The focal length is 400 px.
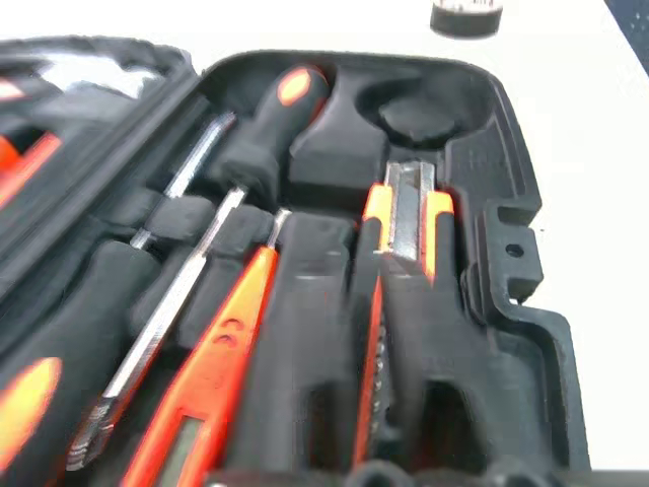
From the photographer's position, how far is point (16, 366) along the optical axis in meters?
0.099

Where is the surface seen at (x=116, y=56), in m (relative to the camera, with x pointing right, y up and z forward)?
(-0.110, 0.102, 0.210)

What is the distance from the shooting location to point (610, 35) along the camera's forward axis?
0.262 meters

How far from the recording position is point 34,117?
0.558 feet

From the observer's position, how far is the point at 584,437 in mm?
80

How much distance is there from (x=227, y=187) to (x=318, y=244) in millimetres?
48

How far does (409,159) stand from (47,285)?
0.130 m

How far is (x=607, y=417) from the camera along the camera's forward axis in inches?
4.11

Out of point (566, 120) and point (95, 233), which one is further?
point (566, 120)

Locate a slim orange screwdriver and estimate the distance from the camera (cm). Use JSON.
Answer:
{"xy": [207, 370], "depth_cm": 10.0}

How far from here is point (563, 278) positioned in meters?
0.134

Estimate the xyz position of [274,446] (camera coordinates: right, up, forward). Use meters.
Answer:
(-0.007, -0.031, 0.061)

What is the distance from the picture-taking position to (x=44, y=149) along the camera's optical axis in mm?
155

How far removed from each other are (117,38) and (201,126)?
0.092m

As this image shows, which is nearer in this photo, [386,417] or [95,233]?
[386,417]

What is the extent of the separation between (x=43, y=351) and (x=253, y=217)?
0.068m

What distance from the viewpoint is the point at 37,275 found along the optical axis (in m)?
0.115

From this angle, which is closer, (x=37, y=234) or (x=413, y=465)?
(x=413, y=465)
